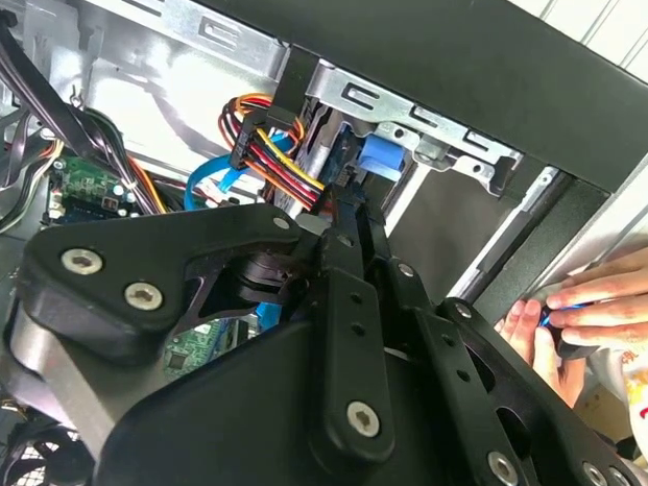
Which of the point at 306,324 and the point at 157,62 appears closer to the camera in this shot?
the point at 306,324

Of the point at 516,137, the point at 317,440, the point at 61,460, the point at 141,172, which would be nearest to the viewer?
the point at 317,440

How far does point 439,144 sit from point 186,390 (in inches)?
5.09

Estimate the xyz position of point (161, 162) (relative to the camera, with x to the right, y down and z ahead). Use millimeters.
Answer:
(-125, -62, 317)

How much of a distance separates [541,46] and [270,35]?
8.3 cm

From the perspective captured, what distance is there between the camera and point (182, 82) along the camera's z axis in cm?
28.5

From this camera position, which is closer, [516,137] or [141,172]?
[516,137]

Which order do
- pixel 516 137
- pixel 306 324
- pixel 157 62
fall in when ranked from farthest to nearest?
pixel 157 62 > pixel 516 137 > pixel 306 324

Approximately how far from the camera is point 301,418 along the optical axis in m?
0.067

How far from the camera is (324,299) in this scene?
0.292 ft

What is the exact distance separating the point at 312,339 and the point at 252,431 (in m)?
0.024

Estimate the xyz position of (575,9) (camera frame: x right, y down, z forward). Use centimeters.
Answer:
(17.2, -16.0, 28.0)

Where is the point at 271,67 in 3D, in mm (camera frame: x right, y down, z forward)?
(-16, -54, 127)

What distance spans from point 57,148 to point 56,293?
0.254 m

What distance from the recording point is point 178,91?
288mm

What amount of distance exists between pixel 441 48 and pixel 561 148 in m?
0.058

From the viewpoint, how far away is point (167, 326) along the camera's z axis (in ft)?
0.223

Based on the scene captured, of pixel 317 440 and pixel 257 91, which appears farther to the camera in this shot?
pixel 257 91

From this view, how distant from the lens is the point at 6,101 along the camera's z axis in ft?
0.695

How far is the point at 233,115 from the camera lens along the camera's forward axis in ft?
0.585

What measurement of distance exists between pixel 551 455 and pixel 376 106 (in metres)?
0.106

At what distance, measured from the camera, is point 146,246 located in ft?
0.260

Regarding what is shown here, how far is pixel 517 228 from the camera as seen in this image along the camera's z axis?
16.7 centimetres
